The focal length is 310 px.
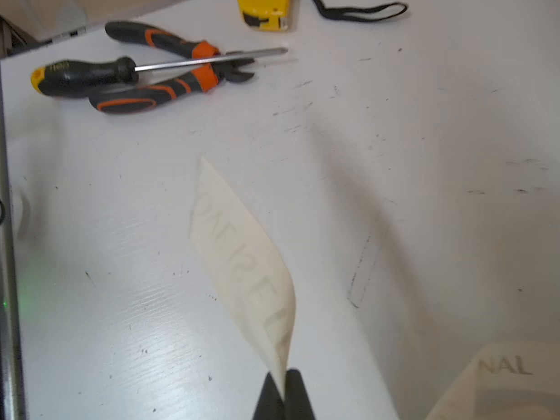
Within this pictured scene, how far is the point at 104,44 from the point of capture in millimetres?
332

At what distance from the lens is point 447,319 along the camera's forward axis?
0.232m

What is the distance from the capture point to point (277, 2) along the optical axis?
0.311 meters

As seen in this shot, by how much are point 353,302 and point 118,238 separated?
20.5 cm

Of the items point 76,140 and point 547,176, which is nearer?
point 547,176

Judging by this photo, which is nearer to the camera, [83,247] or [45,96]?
[83,247]

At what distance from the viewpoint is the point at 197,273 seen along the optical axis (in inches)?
9.93

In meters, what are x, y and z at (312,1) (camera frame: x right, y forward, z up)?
(0.036, 0.335, 0.214)

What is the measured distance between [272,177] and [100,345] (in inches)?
7.46

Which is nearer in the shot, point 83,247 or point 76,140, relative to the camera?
point 83,247

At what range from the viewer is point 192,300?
246 mm

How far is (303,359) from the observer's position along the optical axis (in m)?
0.228

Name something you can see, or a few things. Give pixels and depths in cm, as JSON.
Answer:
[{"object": "screwdriver", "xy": [101, 76], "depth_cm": 29.2}, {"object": "yellow tape measure", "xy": [265, 0], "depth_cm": 31.3}]

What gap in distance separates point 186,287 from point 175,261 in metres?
0.023

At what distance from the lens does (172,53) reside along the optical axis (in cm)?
32.0

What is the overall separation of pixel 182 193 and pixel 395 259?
19.1 centimetres

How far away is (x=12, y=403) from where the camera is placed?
0.744ft

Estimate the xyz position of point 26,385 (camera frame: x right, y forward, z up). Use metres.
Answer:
(-0.194, 0.233, -0.126)
